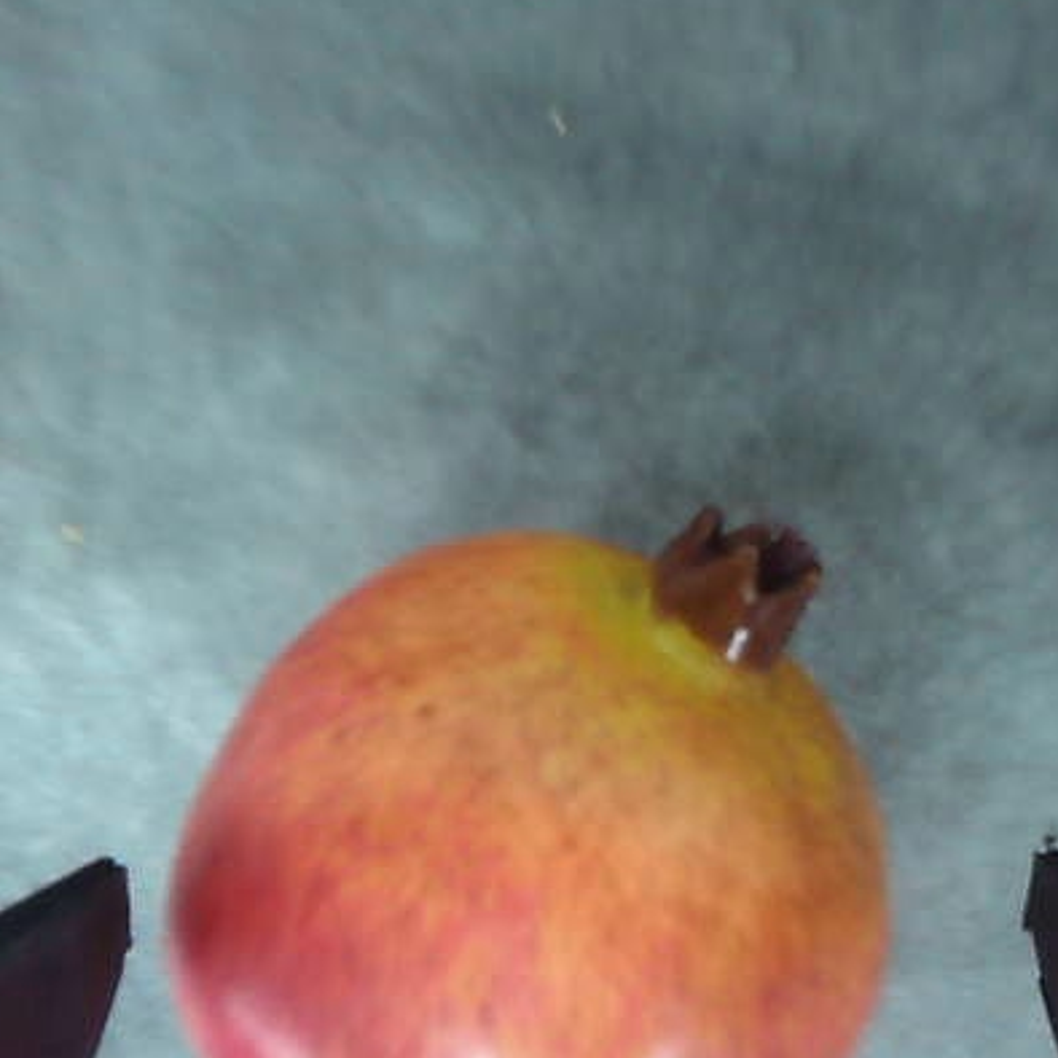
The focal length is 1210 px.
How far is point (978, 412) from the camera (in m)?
0.147
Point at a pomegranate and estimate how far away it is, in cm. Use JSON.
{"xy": [535, 879], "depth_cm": 10.6}
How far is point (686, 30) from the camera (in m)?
0.144
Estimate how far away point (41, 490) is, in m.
0.200
